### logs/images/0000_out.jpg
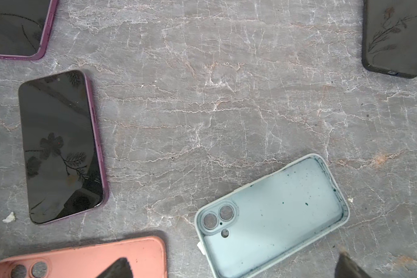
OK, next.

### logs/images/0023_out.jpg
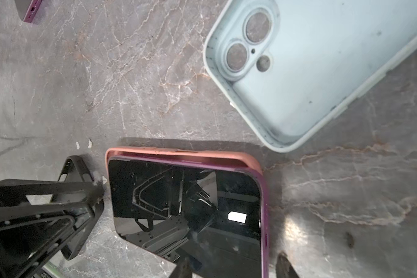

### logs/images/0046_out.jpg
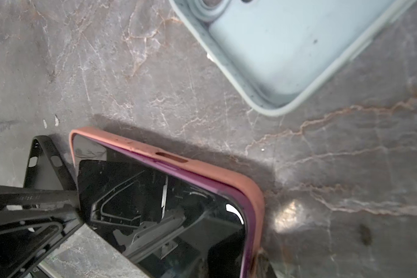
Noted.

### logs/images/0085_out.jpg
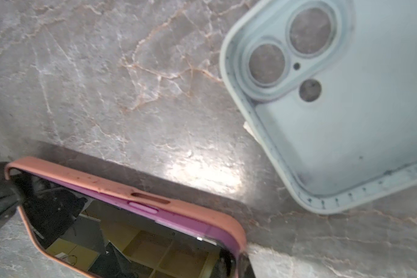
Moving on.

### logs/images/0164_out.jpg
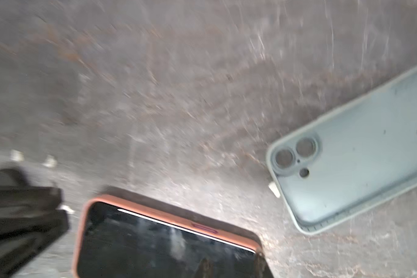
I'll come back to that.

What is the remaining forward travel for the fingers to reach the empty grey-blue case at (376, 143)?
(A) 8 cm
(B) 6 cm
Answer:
(A)
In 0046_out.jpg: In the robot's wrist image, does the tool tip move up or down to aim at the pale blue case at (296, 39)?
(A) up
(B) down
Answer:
(A)
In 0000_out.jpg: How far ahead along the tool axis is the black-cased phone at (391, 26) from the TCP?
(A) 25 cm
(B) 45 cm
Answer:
(A)
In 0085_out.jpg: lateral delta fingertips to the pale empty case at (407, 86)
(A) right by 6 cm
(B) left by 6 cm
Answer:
(A)
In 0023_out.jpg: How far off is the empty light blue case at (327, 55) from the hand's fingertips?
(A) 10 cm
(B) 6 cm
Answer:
(A)
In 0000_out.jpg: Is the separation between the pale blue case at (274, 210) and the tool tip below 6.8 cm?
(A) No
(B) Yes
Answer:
(A)
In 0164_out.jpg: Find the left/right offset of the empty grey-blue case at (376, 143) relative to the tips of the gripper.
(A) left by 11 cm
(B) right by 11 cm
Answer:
(B)
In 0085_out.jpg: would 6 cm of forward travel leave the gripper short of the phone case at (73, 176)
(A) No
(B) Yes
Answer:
(A)
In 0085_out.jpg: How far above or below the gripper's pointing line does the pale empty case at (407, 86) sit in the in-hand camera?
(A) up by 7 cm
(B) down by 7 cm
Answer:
(A)
